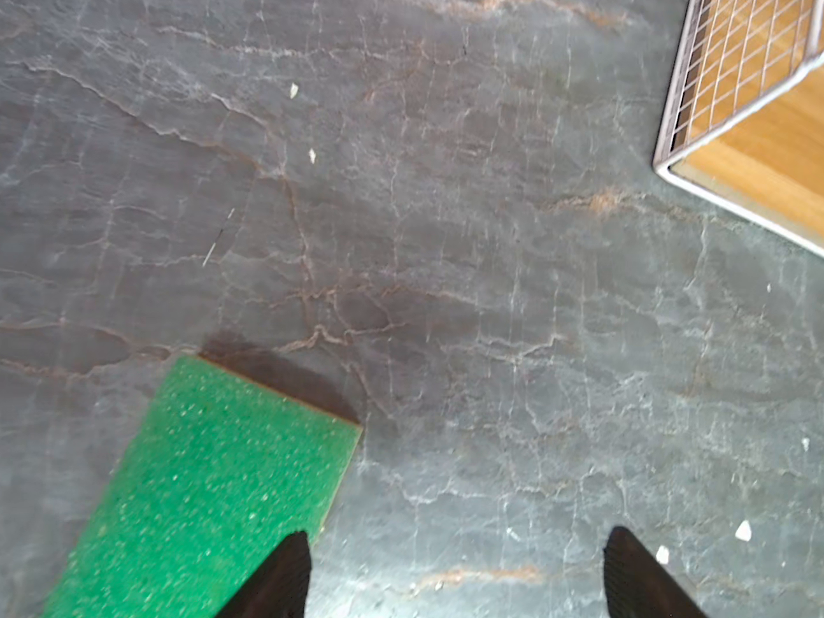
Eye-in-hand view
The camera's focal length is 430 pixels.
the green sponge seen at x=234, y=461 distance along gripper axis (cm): 4.9
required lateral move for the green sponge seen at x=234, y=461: left
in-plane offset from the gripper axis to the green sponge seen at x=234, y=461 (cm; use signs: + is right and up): -7.4, -2.1
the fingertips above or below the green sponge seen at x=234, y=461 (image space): below
